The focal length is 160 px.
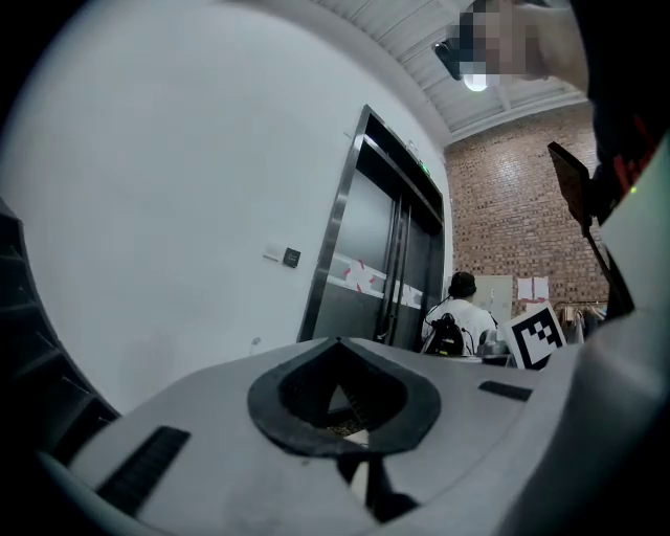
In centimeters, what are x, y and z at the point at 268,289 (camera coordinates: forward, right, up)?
(80.8, -36.8, -12.7)

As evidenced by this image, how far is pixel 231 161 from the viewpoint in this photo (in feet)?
2.28

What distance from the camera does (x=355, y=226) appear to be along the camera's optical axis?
4.160 ft

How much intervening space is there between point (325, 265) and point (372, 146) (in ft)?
3.75

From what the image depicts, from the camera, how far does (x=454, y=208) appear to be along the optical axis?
6.299 ft

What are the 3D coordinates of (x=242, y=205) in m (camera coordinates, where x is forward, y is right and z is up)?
(0.742, -0.504, 0.323)

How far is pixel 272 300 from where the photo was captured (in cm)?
81.5

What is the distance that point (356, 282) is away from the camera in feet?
4.06

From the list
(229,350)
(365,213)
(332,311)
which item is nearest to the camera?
(229,350)

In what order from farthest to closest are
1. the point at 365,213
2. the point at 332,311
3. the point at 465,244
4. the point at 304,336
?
the point at 465,244, the point at 365,213, the point at 332,311, the point at 304,336

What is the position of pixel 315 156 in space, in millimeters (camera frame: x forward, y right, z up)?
(1034, -157, 817)

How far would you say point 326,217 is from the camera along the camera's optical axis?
41.78 inches

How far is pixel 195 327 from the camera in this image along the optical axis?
0.57 m

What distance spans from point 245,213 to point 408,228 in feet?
5.11

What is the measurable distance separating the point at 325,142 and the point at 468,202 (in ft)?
6.72

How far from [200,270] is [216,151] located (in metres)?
0.66

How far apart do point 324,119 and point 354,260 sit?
4.209 ft

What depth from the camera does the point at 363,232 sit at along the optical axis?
4.335 ft

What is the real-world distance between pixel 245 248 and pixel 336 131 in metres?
1.30

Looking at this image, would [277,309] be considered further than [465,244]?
No

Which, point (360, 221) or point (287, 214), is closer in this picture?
point (287, 214)

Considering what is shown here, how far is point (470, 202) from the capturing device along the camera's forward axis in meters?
1.72
